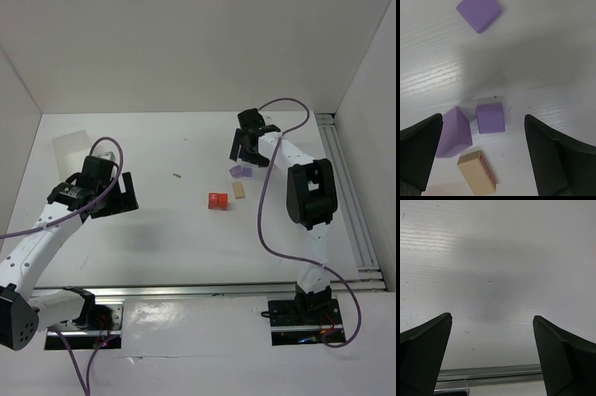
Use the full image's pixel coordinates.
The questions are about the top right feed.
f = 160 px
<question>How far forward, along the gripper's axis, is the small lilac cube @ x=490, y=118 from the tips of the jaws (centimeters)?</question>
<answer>1.2 cm.</answer>
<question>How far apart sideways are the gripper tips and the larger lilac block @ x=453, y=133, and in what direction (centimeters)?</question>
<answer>Left 2.9 cm.</answer>
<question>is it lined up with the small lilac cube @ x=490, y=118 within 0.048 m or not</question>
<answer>Yes.</answer>
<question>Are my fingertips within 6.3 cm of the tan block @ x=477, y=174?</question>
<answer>No.</answer>
